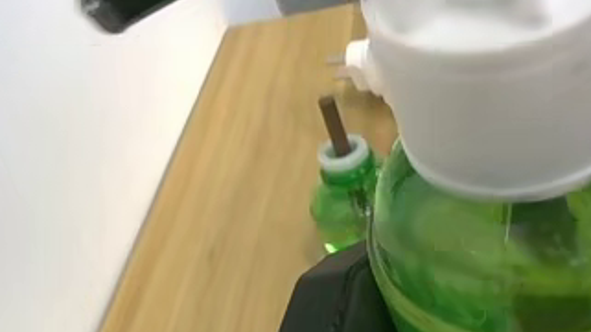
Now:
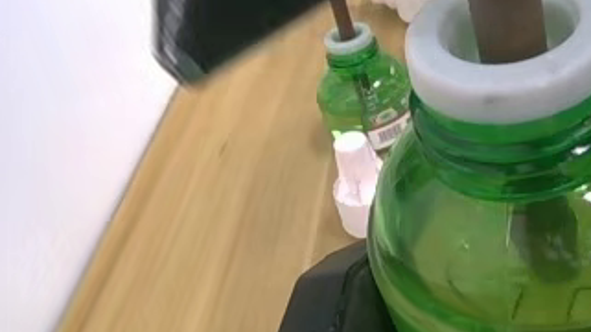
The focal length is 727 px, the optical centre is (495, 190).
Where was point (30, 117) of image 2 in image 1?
[8, 243]
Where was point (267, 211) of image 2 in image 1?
[263, 324]
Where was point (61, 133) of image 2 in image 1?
[41, 255]
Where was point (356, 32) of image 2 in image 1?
[351, 146]
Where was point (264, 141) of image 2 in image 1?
[254, 245]
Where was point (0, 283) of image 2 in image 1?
out of view
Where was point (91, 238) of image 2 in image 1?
out of view
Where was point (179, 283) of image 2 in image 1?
out of view
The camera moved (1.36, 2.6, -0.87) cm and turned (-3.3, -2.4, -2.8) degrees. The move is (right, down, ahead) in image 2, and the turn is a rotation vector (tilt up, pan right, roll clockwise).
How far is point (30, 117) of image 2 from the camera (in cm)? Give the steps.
Same point in image 1: (8, 243)
Lens distortion: too large to triangulate
Depth ≈ 29.8 cm
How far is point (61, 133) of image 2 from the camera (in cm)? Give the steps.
Same point in image 1: (41, 255)
Lens distortion: too large to triangulate
Depth ≈ 31.8 cm
